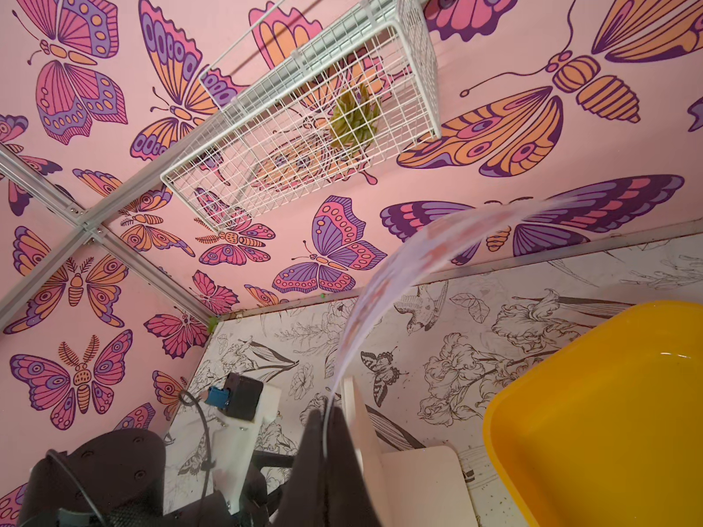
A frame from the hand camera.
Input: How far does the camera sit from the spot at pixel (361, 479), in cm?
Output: 7
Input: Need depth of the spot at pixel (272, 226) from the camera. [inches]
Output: 23
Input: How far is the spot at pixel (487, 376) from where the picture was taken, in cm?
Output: 43
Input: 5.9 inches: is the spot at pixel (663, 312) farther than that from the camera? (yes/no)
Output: Yes
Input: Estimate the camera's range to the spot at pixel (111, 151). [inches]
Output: 20
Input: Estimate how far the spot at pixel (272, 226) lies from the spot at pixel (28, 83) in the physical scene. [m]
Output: 0.45
